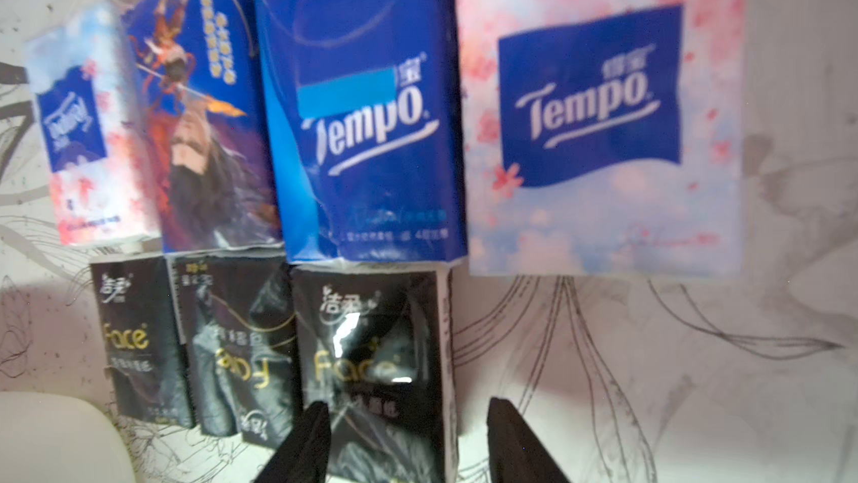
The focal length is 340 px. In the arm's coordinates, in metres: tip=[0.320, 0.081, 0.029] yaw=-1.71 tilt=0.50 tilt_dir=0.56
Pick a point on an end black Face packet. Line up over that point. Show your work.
End black Face packet: pixel (379, 348)
Going straight down, the gripper lands at: (411, 421)
Error right in the picture ≈ -0.009 m
Error up in the picture ≈ 0.019 m
Picture right, in the arm's axes = (cos(yaw), sin(yaw)) = (cos(-1.71), sin(-1.71)) = (-0.139, -0.990)
Picture up, in the arm's axes = (-sin(yaw), cos(yaw)) = (0.990, -0.139)
Move = error right * picture right + error up * picture up = -0.009 * (-0.139, -0.990) + 0.019 * (0.990, -0.139) = (0.020, 0.006) m
Goal = tip + move = (0.320, 0.081) + (0.020, 0.006) = (0.340, 0.087) m
Distance to move = sqrt(0.020^2 + 0.006^2) = 0.021 m
Lined up before moving (within 0.02 m)? 0.021 >= 0.02, so no
